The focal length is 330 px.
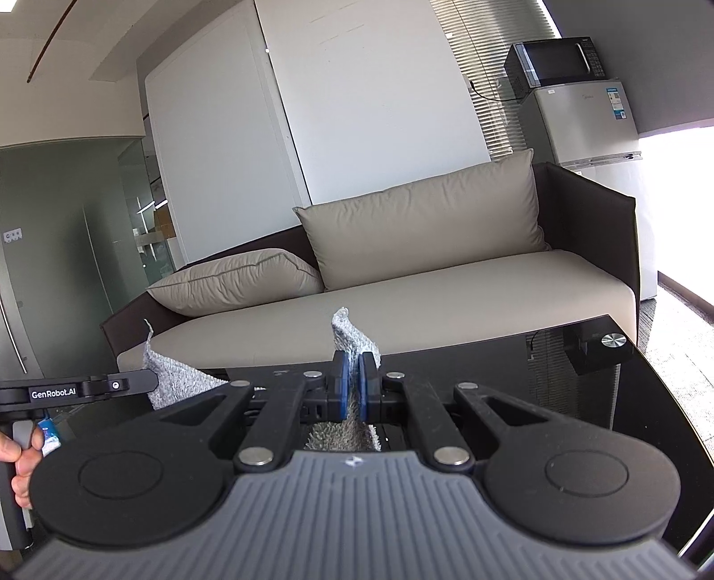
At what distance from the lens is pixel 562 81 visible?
110.8cm

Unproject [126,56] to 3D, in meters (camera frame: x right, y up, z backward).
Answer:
(-2.582, 2.584, -2.405)

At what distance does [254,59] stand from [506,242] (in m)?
1.74

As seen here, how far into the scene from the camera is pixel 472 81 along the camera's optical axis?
164.7cm

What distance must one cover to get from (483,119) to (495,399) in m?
2.04

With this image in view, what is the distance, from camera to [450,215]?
49.25 inches

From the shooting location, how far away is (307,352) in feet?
2.80

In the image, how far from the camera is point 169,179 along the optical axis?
2073 mm

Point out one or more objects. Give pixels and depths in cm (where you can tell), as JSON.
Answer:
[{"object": "black glass table", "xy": [602, 401]}, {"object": "towel", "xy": [352, 335]}, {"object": "round metal cap", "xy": [613, 340], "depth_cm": 39.1}]

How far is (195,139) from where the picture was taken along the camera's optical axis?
1902 millimetres

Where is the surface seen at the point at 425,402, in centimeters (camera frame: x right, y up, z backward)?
(1.8, -3.1, -8.1)

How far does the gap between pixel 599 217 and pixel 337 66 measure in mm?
1513

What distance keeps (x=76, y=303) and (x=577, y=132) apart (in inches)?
159.99

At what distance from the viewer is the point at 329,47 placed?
151.0 centimetres

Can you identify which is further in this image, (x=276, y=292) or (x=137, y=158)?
(x=137, y=158)

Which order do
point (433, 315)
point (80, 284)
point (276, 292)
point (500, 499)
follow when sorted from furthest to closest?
point (80, 284), point (276, 292), point (433, 315), point (500, 499)

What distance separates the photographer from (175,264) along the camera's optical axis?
11.751 feet

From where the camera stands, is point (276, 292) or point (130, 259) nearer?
point (276, 292)
